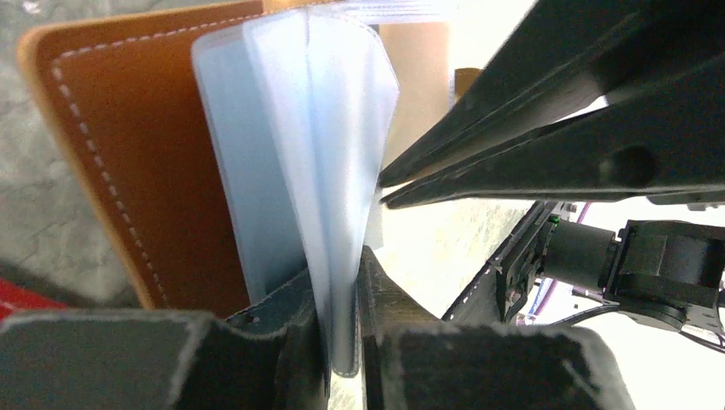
Query: How much left-right adjustment before the fingers are lined up with the brown card holder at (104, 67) in inches?
Result: Left: 1.9 inches.
Query: Looking at this photo, what's the depth of the brown card holder in inches?
Result: 3.0 inches.
